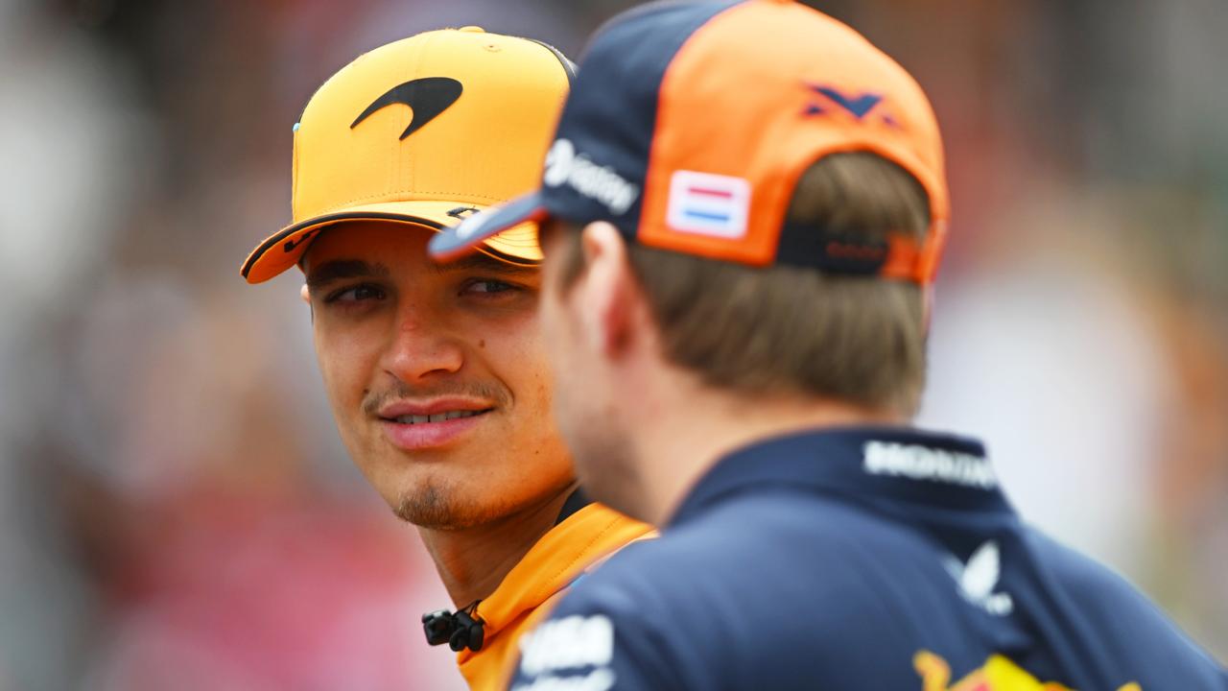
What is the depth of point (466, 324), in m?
8.008
